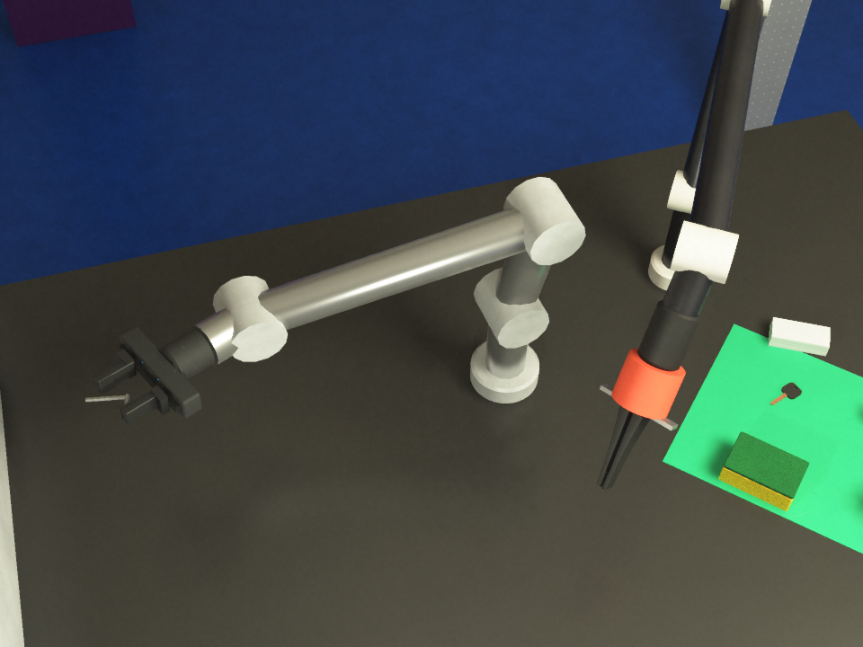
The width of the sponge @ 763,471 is 0.1 m.
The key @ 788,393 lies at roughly 1.7 m from the camera.
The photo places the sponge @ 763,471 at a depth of 1.6 m.
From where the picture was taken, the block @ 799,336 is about 1.7 m away.
